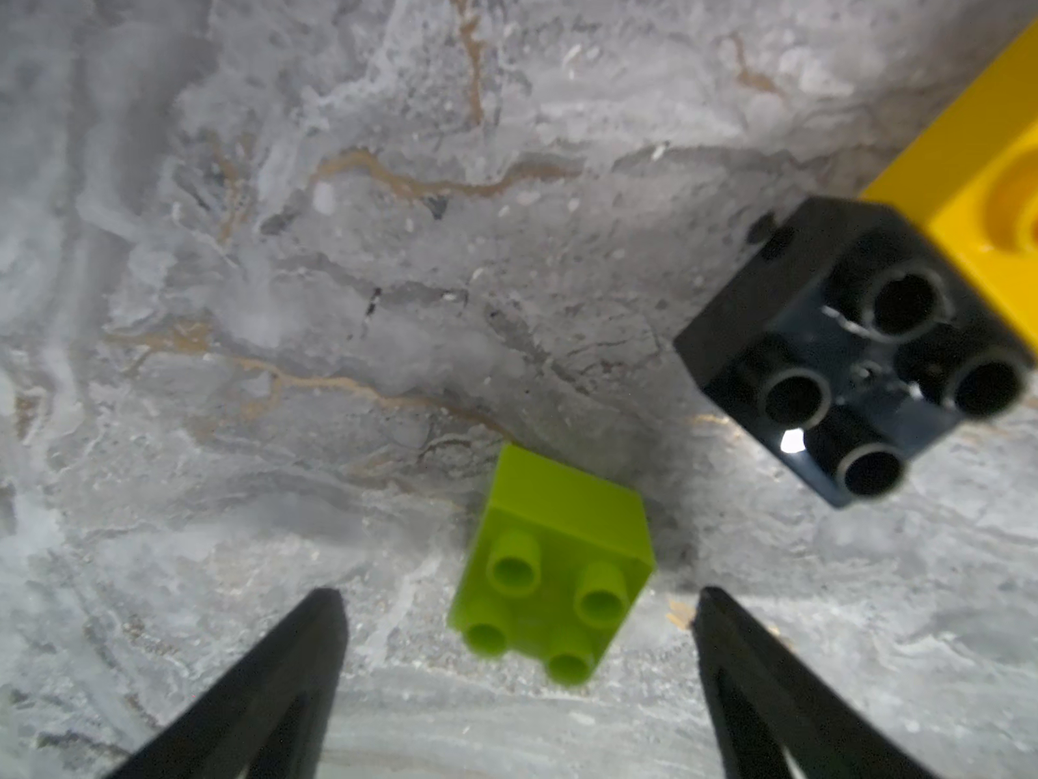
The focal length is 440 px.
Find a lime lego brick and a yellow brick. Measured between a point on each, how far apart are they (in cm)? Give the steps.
Lime lego brick: pixel (560, 563), depth ~ 7.8 cm
Yellow brick: pixel (1025, 178), depth ~ 5.3 cm
Gap across the image ~ 7.6 cm
Depth gap = 7.8 - 5.3 = 2.5 cm
Distance = sqrt(gap across the image**2 + depth gap**2) = sqrt(7.6**2 + 2.5**2) = 8.0 cm
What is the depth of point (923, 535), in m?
0.09
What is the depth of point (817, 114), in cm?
6.8
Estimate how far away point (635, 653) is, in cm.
11.2
